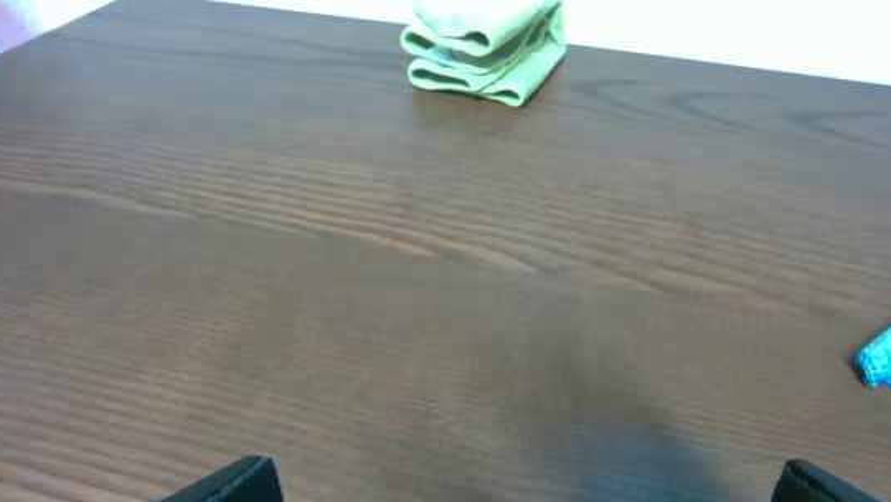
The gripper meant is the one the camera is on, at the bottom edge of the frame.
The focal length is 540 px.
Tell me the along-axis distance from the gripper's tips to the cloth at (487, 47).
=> 15.8 inches
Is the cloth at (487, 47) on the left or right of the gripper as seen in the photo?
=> left
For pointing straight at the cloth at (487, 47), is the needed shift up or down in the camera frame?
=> up
